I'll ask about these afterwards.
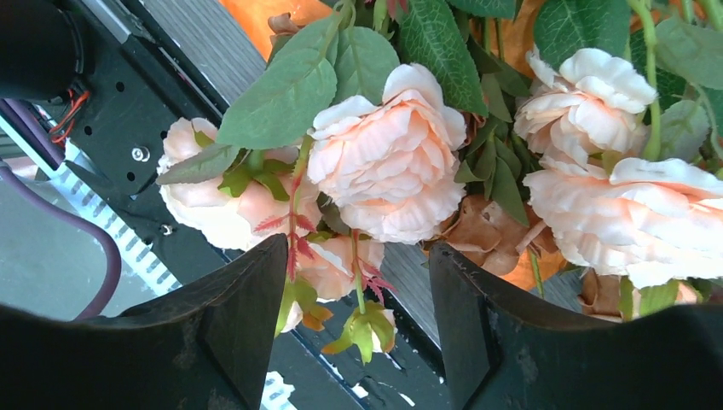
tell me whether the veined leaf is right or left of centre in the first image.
left
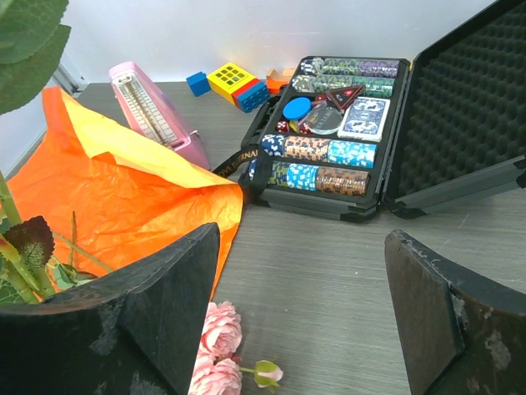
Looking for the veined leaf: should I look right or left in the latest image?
left
